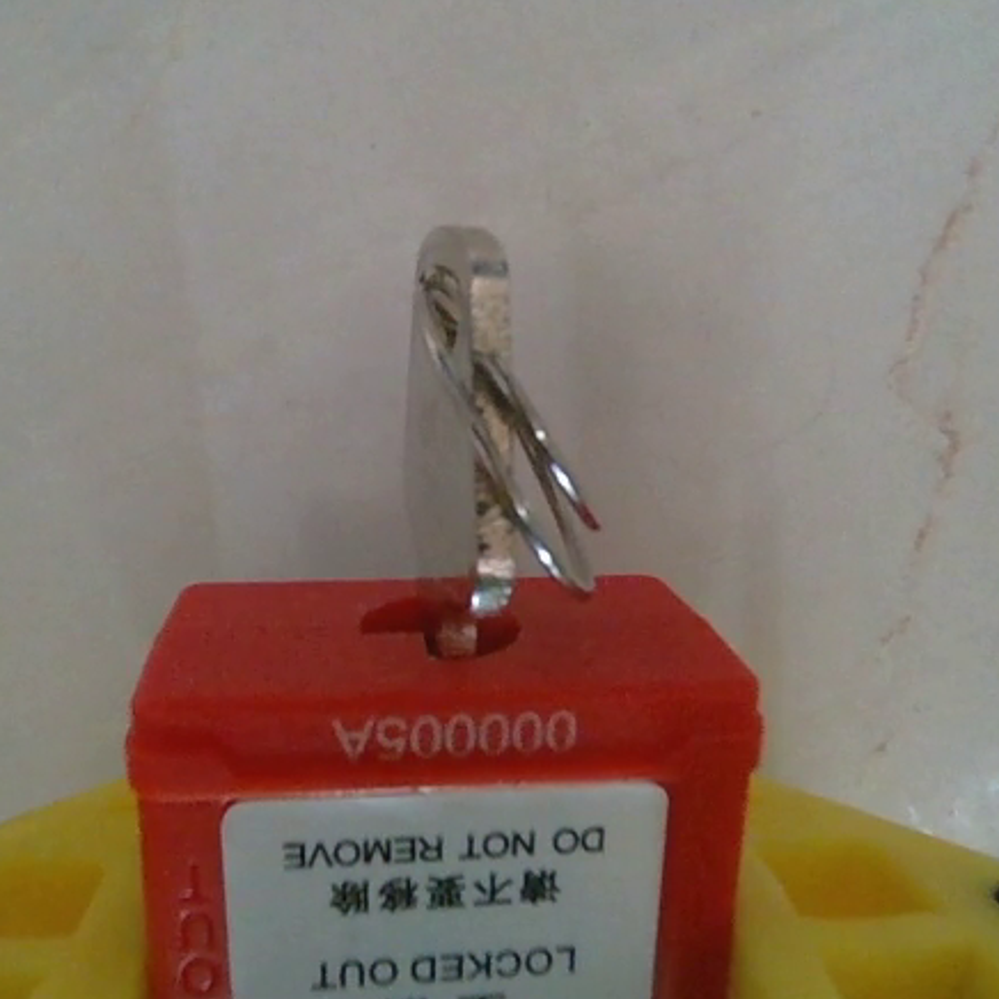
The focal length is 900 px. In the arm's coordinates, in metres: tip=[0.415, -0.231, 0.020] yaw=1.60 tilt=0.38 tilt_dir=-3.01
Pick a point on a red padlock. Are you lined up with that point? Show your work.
Red padlock: at (443, 800)
Where the gripper would land: (435, 801)
Gap right in the image ~ 0.002 m
Gap up in the image ~ 0.016 m
Image right, in the arm's axes = (cos(yaw), sin(yaw)) = (cos(1.60), sin(1.60)) = (-0.029, 1.000)
Image up, in the arm's axes = (-sin(yaw), cos(yaw)) = (-1.000, -0.029)
Move = gap right * image right + gap up * image up = 0.002 * (-0.029, 1.000) + 0.016 * (-1.000, -0.029) = (-0.016, 0.002) m
New position = tip + move = (0.415, -0.231) + (-0.016, 0.002) = (0.399, -0.229) m
Length of the move = sqrt((-0.016)**2 + 0.002**2) = 0.016 m
Lined up (within 0.02 m)? 0.016 < 0.02, so yes
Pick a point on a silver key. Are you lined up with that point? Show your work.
Silver key: at (459, 434)
Where the gripper would land: (435, 801)
Gap right in the image ~ 0.004 m
Gap up in the image ~ 0.039 m
Image right, in the arm's axes = (cos(yaw), sin(yaw)) = (cos(1.60), sin(1.60)) = (-0.029, 1.000)
Image up, in the arm's axes = (-sin(yaw), cos(yaw)) = (-1.000, -0.029)
Move = gap right * image right + gap up * image up = 0.004 * (-0.029, 1.000) + 0.039 * (-1.000, -0.029) = (-0.039, 0.003) m
New position = tip + move = (0.415, -0.231) + (-0.039, 0.003) = (0.376, -0.228) m
Length of the move = sqrt((-0.039)**2 + 0.003**2) = 0.039 m
Lined up (within 0.02 m)? 0.039 >= 0.02, so no
